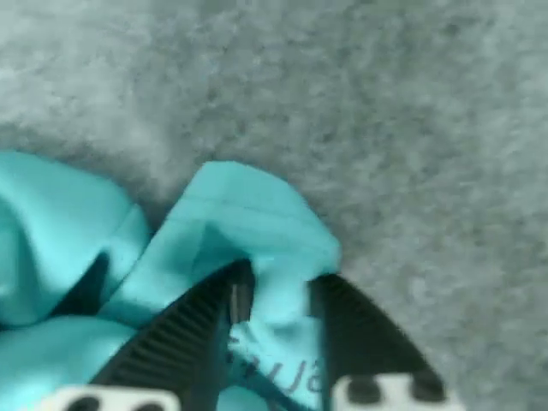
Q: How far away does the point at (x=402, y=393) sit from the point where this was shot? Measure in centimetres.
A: 7.5 centimetres.
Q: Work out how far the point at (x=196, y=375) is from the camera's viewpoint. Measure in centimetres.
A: 8.5 centimetres.
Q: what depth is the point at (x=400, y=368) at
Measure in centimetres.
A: 8.3 centimetres.
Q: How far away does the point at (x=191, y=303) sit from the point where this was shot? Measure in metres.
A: 0.107 metres.
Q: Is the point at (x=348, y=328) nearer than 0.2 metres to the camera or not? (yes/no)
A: Yes.
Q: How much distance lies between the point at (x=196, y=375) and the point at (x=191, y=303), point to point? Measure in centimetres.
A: 2.5 centimetres.
